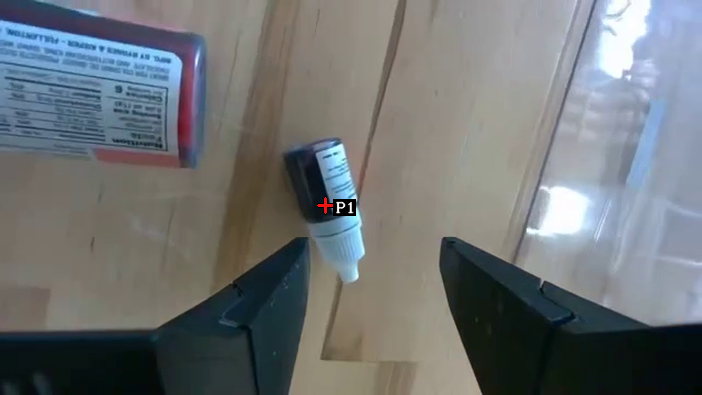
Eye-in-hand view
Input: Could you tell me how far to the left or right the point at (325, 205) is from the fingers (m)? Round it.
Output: From here, 0.02 m to the left.
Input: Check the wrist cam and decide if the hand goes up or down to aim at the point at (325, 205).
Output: It's up.
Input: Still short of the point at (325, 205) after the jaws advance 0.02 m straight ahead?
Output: nope
